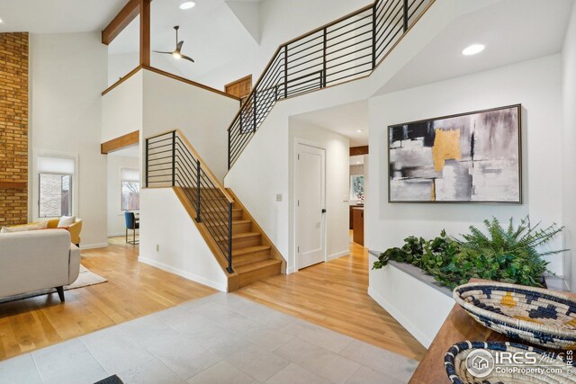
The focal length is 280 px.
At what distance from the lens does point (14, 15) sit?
527 centimetres

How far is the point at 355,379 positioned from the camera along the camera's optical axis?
6.40 ft

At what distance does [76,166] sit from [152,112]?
255 centimetres

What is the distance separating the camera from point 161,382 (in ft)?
6.33

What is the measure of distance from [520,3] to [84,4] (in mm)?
7168

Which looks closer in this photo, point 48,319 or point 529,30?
point 529,30

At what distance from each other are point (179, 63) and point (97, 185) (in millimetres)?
4930

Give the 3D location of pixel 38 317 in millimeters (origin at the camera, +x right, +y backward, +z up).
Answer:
(-2605, -2941, -1305)

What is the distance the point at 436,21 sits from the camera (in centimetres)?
214

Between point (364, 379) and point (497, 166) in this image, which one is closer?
point (364, 379)

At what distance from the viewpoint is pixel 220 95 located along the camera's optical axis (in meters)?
6.77

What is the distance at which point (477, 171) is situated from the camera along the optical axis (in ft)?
9.03

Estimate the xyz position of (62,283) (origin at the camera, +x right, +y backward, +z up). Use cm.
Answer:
(-263, -329, -107)

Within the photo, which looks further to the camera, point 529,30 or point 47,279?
point 47,279

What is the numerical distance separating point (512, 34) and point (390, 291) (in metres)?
2.52

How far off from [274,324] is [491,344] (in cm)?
232

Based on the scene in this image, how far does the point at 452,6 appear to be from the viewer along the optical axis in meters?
1.97

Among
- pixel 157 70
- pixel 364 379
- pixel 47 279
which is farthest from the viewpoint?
pixel 157 70

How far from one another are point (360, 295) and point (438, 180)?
1691mm

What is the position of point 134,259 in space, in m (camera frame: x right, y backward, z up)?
(-3.01, -5.53, -1.32)

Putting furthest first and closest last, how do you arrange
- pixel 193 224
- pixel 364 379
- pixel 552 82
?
1. pixel 193 224
2. pixel 552 82
3. pixel 364 379

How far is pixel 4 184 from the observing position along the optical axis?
5535 millimetres

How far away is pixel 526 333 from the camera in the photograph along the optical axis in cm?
78
